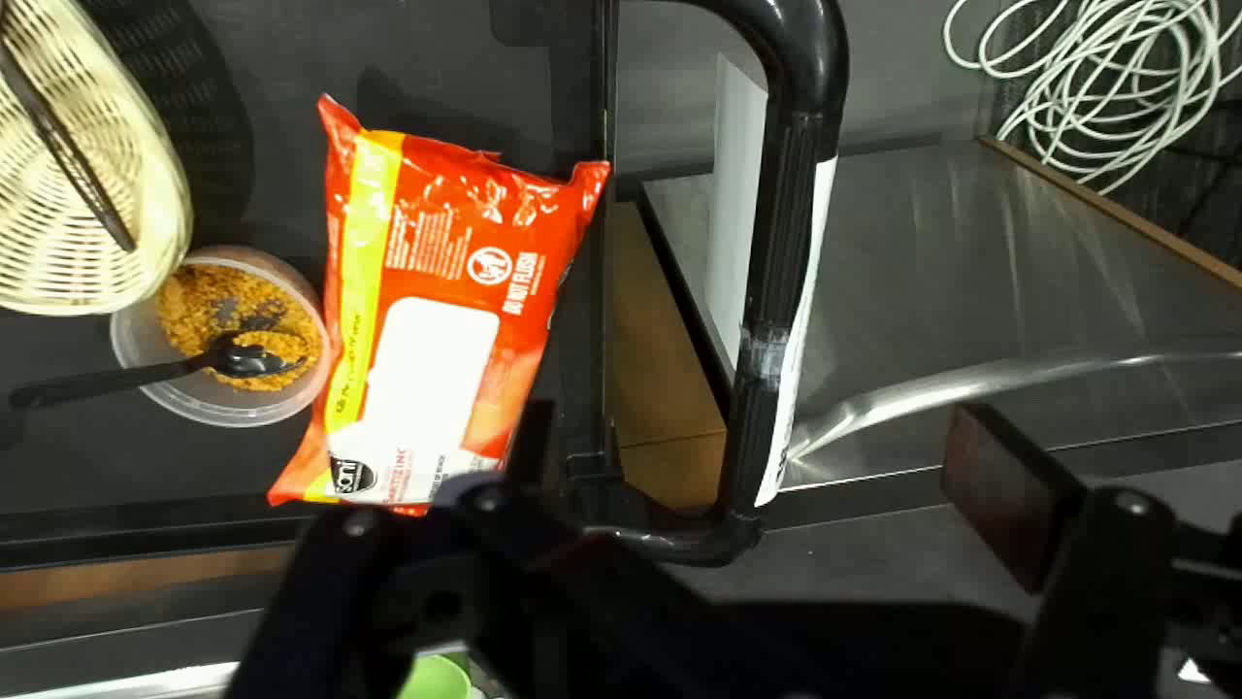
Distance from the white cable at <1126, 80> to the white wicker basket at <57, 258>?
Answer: It comes to 1.621 m.
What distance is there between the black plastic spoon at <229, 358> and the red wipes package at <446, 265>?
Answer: Best guess: 0.161 m.
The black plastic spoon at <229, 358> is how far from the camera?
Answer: Maybe 0.442 m.
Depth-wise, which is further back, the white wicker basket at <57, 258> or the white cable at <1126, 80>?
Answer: The farther one is the white cable.
